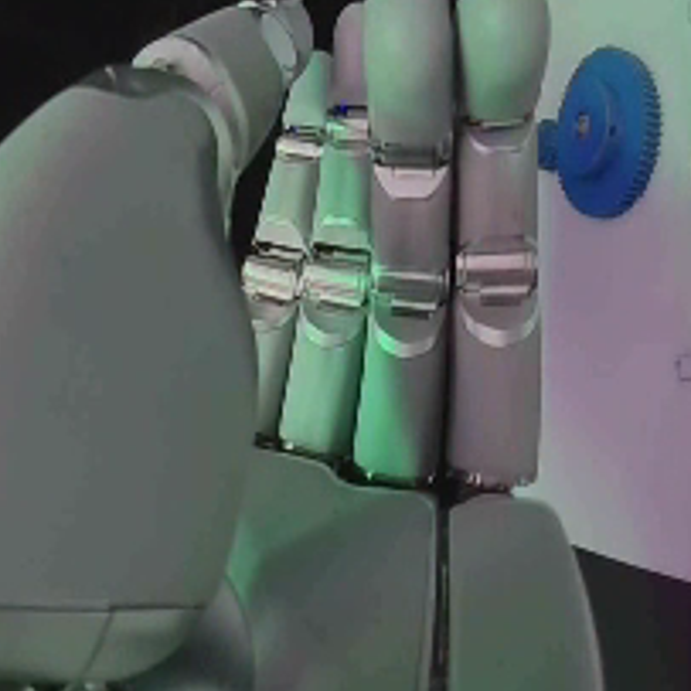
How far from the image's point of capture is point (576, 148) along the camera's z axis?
7.84 inches

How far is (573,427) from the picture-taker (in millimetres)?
234

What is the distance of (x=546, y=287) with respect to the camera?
259 millimetres

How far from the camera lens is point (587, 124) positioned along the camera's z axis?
190 millimetres

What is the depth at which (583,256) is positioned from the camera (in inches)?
8.94

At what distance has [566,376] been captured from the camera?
9.48 inches

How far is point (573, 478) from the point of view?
0.231 metres
